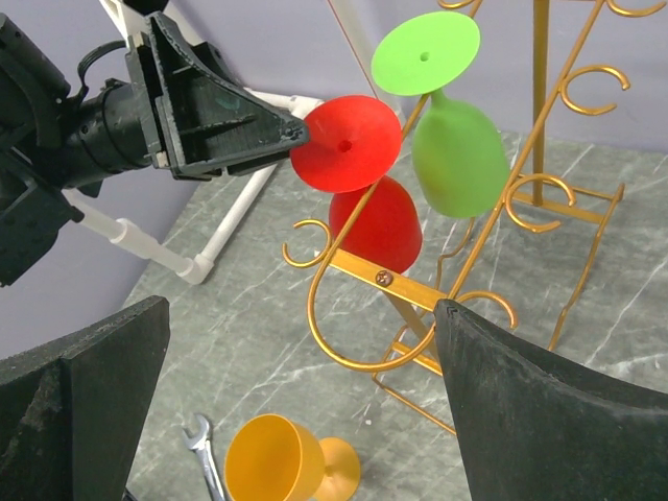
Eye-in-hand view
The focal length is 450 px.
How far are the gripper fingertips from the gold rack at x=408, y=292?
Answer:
approximately 113 millimeters
